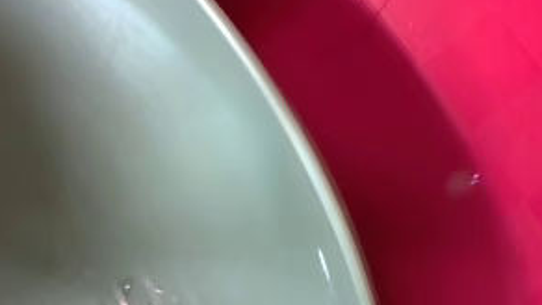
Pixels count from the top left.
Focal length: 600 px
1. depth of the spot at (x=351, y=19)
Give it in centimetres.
8.9 centimetres
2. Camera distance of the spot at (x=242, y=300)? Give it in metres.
0.100 metres
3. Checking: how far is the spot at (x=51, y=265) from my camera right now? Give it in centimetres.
11.7 centimetres
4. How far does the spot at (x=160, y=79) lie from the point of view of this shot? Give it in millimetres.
100 millimetres
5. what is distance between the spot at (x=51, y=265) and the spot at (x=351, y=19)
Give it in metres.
0.070 metres
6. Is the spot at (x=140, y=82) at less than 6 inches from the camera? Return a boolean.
true
